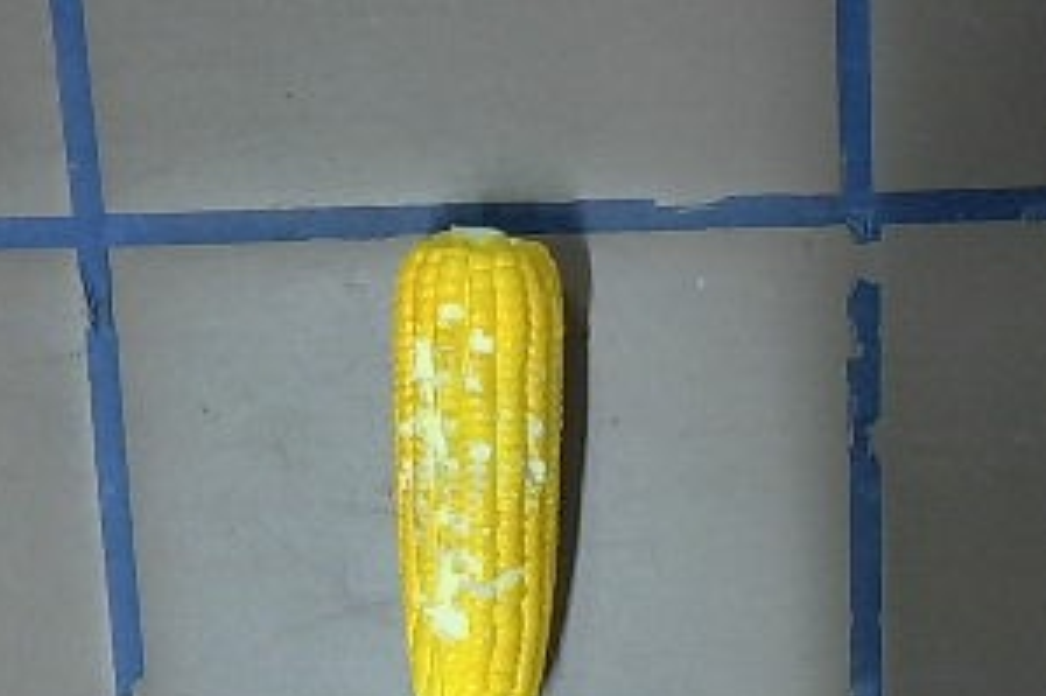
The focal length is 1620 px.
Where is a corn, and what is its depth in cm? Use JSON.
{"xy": [477, 292], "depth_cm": 45.6}
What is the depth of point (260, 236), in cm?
50.1
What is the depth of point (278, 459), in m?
0.52
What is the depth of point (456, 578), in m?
0.47
